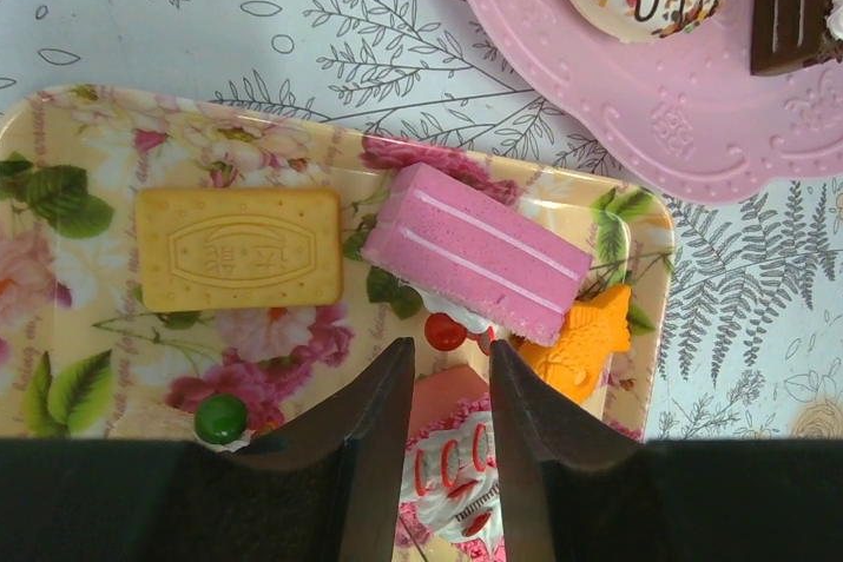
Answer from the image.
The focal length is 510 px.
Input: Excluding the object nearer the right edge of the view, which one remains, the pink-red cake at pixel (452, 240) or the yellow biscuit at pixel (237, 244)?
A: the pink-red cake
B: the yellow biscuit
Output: B
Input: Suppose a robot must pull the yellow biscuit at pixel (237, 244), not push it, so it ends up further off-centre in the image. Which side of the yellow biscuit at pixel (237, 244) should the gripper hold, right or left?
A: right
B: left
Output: B
